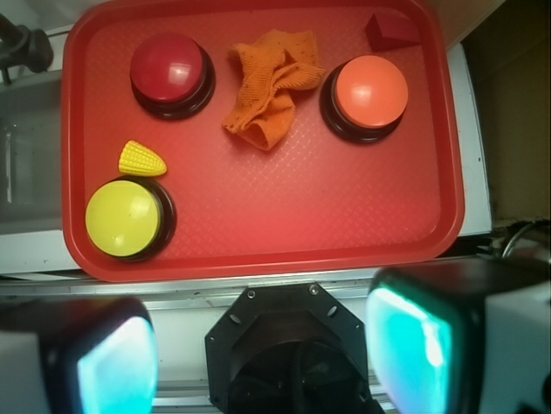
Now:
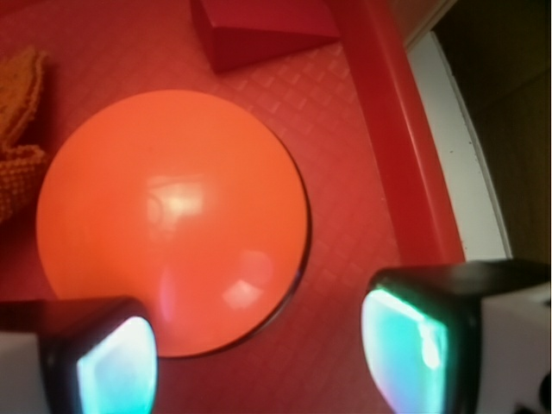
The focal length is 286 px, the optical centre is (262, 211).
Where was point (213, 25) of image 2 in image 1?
[383, 36]
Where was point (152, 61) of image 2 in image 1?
[348, 42]
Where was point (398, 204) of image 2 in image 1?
[434, 109]
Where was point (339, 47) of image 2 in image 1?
[420, 46]
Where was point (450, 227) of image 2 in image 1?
[451, 116]
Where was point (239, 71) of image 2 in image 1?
[380, 51]
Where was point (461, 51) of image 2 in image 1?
[474, 54]
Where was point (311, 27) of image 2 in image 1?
[411, 38]
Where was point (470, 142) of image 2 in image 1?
[471, 95]
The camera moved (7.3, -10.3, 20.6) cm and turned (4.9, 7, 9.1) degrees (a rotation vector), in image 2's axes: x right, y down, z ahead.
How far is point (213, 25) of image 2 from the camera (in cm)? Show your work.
In image 1: (383, 36)
Lens distortion: too large to triangulate
Depth by eye ~ 9.5 cm
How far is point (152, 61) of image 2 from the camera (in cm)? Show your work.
In image 1: (348, 42)
Lens distortion: too large to triangulate
Depth by eye ~ 11.5 cm
